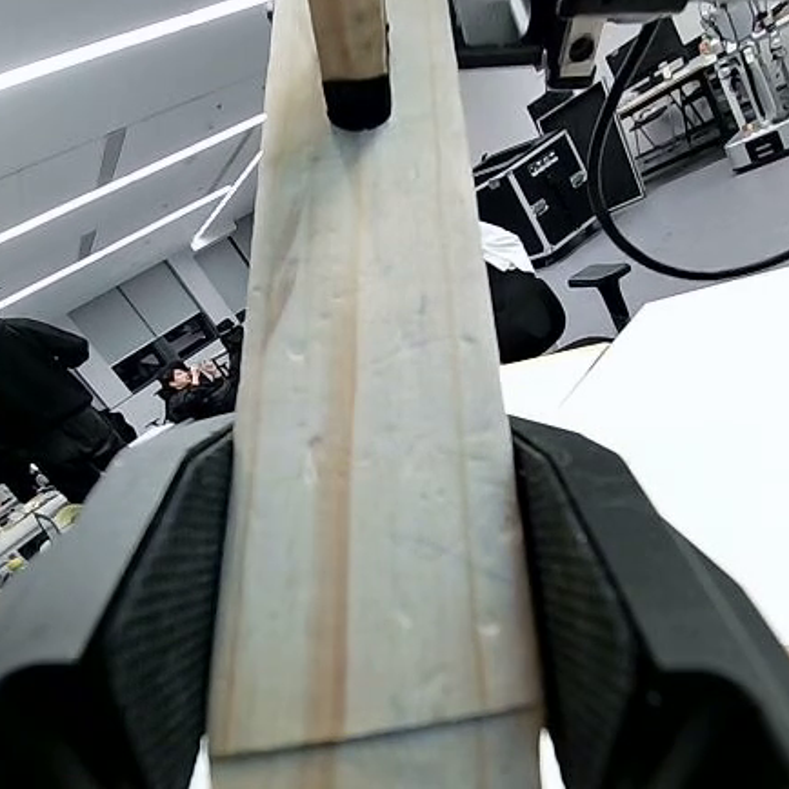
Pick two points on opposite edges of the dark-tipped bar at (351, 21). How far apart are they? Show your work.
Physical span ≈ 1.2 cm
Opposite edges: (313, 25), (385, 18)
Span in the image = √((385 - 313)² + (25 - 18)²) = 72 px
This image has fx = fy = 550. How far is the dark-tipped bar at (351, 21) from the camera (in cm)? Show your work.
Distance from the camera = focal length × physical span / span in the image = 550 × 1.2 / 72 = 9.2 cm
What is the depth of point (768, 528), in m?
0.399
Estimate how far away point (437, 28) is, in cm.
12.2
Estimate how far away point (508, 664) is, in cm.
6.6
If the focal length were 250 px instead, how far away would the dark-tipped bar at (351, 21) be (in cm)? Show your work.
Distance from the camera = focal length × physical span / span in the image = 250 × 1.2 / 72 = 4.2 cm
